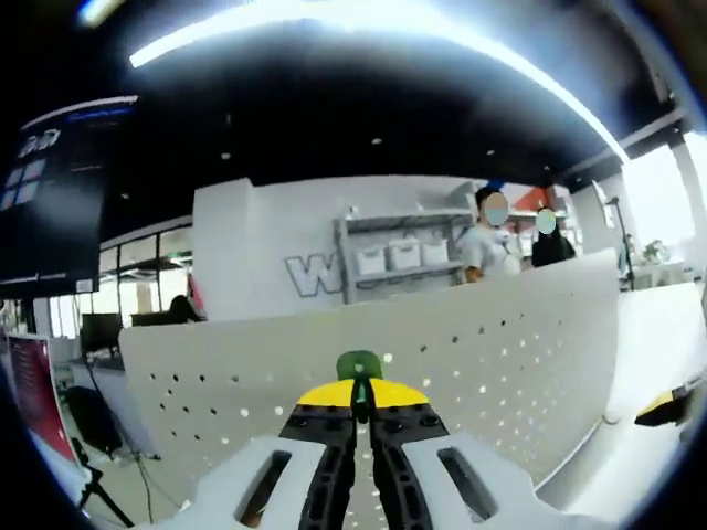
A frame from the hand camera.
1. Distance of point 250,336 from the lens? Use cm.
13.1 centimetres
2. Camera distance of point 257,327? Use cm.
13.3 centimetres
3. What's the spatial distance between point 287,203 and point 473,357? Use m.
2.745 metres
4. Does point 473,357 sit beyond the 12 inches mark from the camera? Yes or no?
no
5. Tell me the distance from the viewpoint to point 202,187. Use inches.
89.1 inches
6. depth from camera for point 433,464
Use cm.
4.3 centimetres
